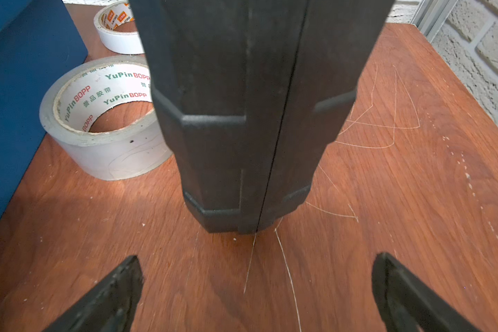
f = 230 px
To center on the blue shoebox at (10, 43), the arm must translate left.
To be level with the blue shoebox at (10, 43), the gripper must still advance 11.5 cm.
